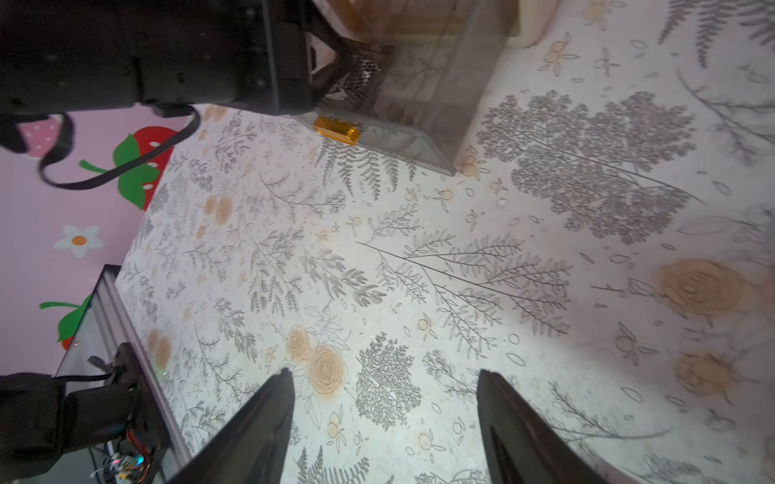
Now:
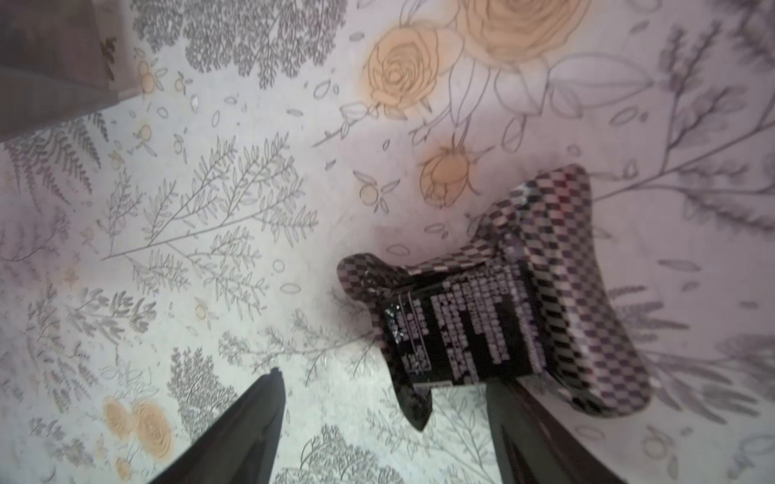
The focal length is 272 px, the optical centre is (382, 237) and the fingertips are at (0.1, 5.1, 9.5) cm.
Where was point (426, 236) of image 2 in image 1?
[664, 401]
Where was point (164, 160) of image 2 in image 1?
[453, 218]
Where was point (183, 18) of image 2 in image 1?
[522, 152]
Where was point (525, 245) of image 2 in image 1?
out of view
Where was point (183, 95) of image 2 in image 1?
[494, 193]
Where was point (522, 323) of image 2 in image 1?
out of view
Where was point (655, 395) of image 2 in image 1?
out of view
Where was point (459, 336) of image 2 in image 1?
out of view
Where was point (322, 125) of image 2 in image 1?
[606, 279]
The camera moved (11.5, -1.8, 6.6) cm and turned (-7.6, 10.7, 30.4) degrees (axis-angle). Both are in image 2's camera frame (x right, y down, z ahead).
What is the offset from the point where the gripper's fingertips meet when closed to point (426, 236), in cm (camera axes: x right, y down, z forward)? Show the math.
Match in image 1: (664, 401)
Lens distortion: small
Without the rotation = (664, 401) rotated by (7.6, -10.7, -30.4) degrees = (595, 216)
Disparity in x = 595 − 426 = 169 px
Pixels from centre = 595 − 382 = 213 px
Depth = (focal length × move right − pixels from centre × move ahead) ÷ disparity = (272 × 11.5 − 213 × 6.6) ÷ 169 = (3128 − 1405.8) ÷ 169 = 1722.2 ÷ 169 = 10.2 cm
Right of the camera = (x − centre x) × depth ÷ focal length = (426 − 382) × 10.2 ÷ 272 = 1.6 cm
Down from the camera = (y − centre y) × depth ÷ focal length = (236 − 237) × 10.2 ÷ 272 = 0.0 cm
From the fingertips = (right, down, depth) − fingertips = (1.6, 0.0, 10.2) − (0.1, 5.1, 9.5) = (1.5, -5.1, 0.7) cm
If I closed now, would that point be between the fingertips? no
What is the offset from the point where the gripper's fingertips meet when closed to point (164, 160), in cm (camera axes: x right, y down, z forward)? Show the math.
Match in image 1: (453, 218)
Lens distortion: small
Without the rotation = (453, 218) rotated by (7.6, -10.7, -30.4) degrees = (375, 163)
Disparity in x = 375 − 164 = 211 px
Pixels from centre = 375 − 382 = -7 px
Depth = (focal length × move right − pixels from centre × move ahead) ÷ disparity = (272 × 11.5 − (-7) × 6.6) ÷ 211 = (3128 − (-46.2)) ÷ 211 = 3174.2 ÷ 211 = 15.0 cm
Right of the camera ≈ -12.0 cm
Down from the camera ≈ -4.0 cm
From the fingertips = (right, down, depth) − fingertips = (-12.0, -4.0, 15.0) − (0.1, 5.1, 9.5) = (-12.1, -9.1, 5.5) cm
If I closed now, would that point be between the fingertips? no
